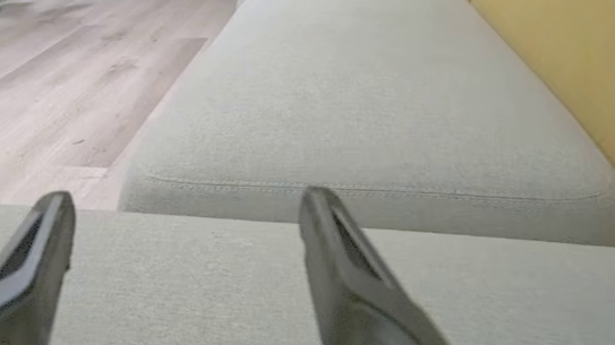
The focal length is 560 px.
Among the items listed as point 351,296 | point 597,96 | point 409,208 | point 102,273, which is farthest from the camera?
point 597,96

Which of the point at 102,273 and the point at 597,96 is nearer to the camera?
the point at 102,273

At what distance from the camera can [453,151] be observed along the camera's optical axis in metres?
0.66

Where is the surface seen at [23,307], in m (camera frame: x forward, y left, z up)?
(0.075, 0.041, -0.020)

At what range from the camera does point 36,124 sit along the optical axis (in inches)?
62.83

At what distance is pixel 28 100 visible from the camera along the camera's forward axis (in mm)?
1793

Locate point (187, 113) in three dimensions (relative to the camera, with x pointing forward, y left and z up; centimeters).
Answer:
(75.4, 16.3, 8.1)

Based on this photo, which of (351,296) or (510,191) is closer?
(351,296)

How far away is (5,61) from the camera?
7.204ft

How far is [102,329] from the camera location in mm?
349

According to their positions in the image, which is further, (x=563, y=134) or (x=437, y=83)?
(x=437, y=83)

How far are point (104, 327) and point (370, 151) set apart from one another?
0.39 m

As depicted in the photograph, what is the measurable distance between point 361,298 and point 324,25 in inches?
41.65

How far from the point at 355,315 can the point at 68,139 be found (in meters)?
1.58

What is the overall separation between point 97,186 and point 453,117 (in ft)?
2.85

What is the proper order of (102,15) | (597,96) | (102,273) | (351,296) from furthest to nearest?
(102,15), (597,96), (102,273), (351,296)

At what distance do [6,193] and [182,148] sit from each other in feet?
2.62

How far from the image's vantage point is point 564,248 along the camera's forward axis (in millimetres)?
488

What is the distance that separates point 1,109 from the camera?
171.6cm

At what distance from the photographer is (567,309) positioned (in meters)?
0.40

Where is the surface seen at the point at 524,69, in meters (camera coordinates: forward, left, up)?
(0.921, -0.317, 0.154)

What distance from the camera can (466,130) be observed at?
0.70m

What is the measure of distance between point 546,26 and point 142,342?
2.894 ft
